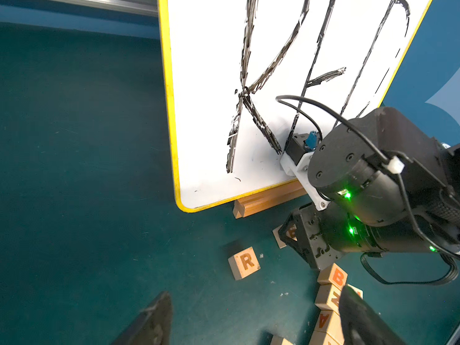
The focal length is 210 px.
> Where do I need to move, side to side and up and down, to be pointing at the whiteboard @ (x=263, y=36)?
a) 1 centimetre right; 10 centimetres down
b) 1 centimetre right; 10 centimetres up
b
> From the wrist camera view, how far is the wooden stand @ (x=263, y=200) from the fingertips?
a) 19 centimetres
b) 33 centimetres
a
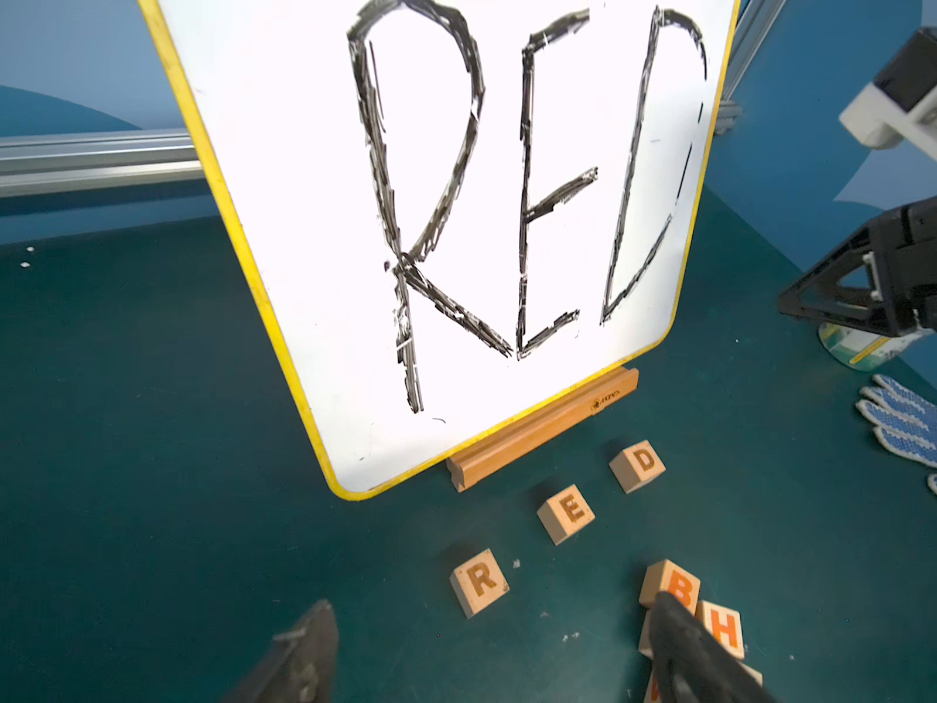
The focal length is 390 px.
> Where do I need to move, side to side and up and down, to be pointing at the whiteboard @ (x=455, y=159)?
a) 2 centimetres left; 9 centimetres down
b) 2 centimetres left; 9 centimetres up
b
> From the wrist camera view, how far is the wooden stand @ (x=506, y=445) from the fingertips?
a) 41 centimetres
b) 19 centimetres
b
